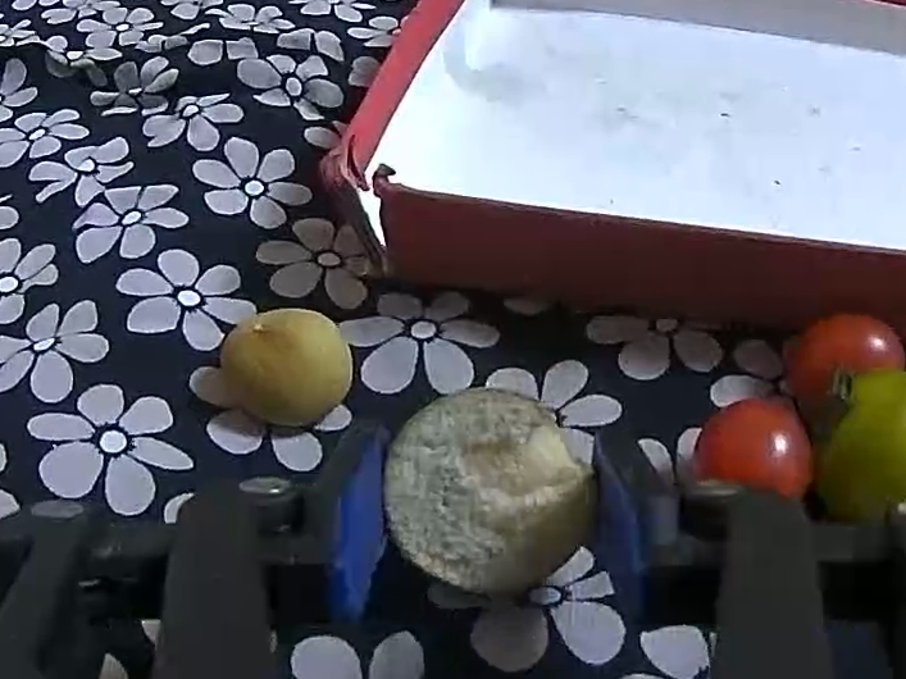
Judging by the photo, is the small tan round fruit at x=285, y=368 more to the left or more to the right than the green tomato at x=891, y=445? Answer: Left
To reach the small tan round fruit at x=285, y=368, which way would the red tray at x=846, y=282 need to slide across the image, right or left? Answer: Left
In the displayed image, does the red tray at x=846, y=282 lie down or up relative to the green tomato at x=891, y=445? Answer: Up
